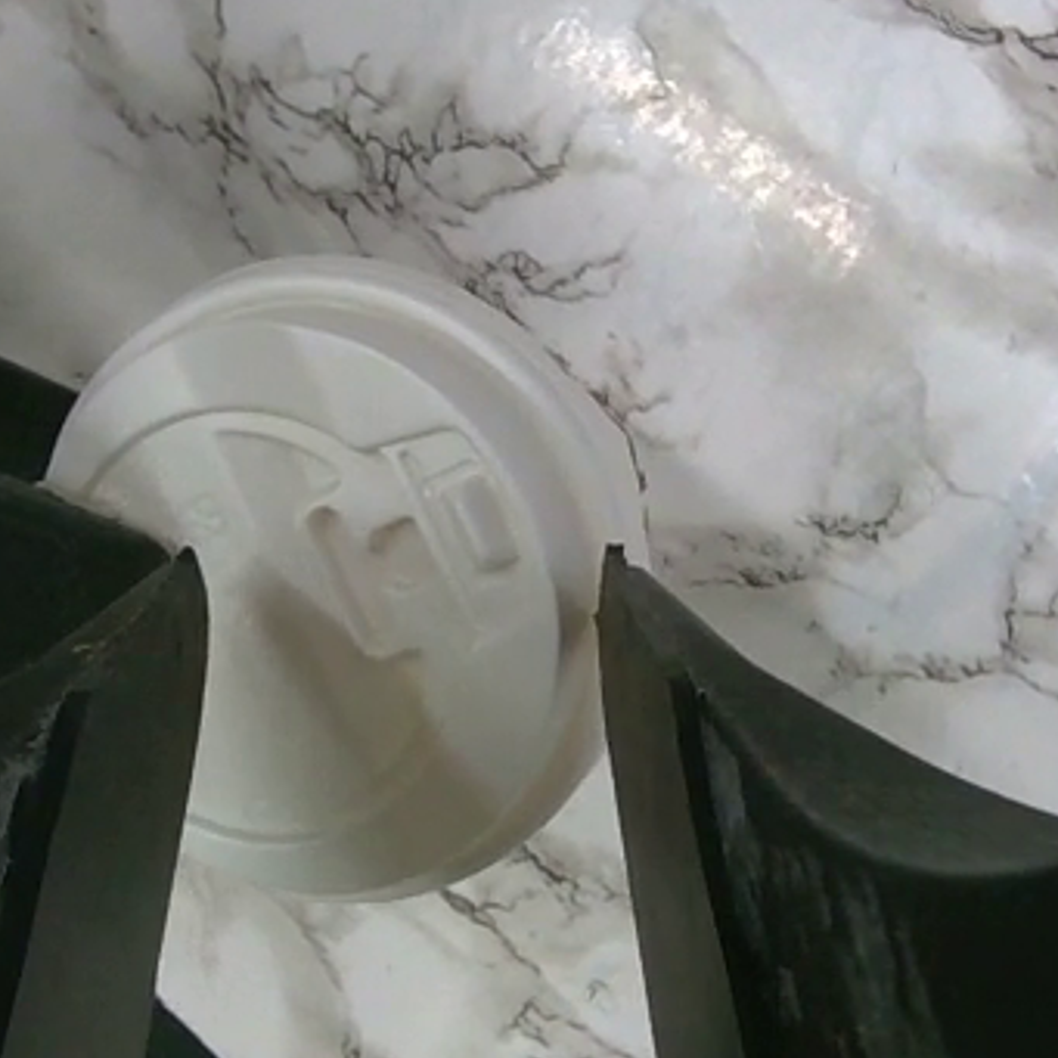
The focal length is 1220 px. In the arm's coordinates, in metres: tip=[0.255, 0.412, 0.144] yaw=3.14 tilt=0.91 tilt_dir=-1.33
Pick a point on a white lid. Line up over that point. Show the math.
White lid: at (389, 479)
Where the gripper would land: (404, 596)
Offset right in the picture ≈ -0.002 m
Offset up in the picture ≈ 0.014 m
Picture right, in the arm's axes = (cos(yaw), sin(yaw)) = (cos(3.14), sin(3.14)) = (-1.000, 0.002)
Picture up, in the arm's axes = (-sin(yaw), cos(yaw)) = (-0.002, -1.000)
Move = offset right * picture right + offset up * picture up = -0.002 * (-1.000, 0.002) + 0.014 * (-0.002, -1.000) = (0.002, -0.014) m
New position = tip + move = (0.255, 0.412) + (0.002, -0.014) = (0.257, 0.398) m
Length of the move = sqrt(0.002^2 + (-0.014)^2) = 0.014 m
Already lined up (within 0.02 m)? 0.014 < 0.02, so yes
